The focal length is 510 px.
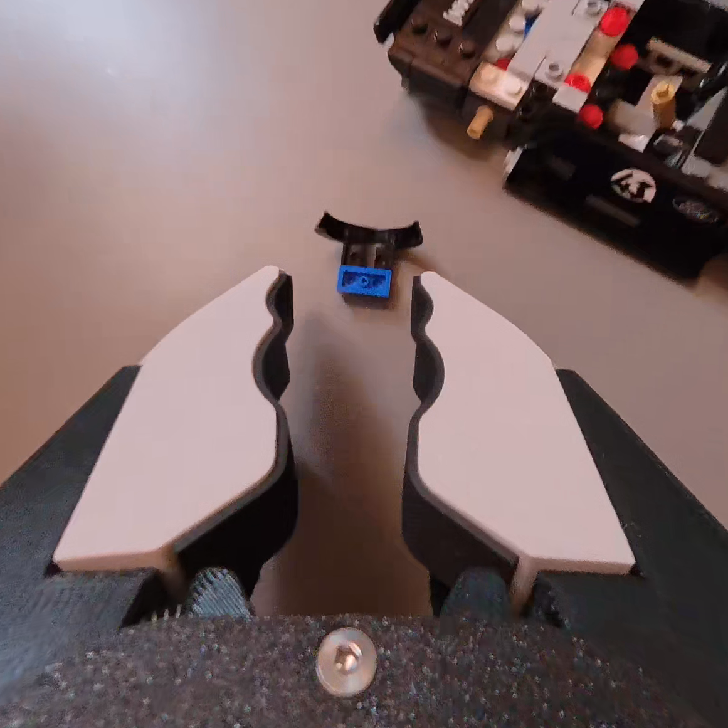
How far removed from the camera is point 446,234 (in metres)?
0.161

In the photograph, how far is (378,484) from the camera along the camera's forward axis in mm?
155

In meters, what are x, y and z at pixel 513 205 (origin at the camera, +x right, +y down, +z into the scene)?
(0.049, -0.053, 0.161)

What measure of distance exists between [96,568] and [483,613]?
4.6 cm

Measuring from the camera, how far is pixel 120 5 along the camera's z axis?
170 millimetres

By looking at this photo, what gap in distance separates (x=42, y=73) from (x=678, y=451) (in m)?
0.245

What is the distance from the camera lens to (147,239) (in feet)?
0.534

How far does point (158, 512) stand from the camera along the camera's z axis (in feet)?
0.225

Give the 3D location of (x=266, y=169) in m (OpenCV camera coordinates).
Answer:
(-0.033, -0.067, 0.164)

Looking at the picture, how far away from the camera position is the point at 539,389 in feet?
0.296

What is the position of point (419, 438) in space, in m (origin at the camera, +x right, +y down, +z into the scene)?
(0.009, 0.011, 0.080)

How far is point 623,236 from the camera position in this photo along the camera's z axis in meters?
0.156

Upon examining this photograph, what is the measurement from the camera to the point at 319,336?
6.25 inches

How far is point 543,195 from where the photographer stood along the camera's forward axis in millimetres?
158
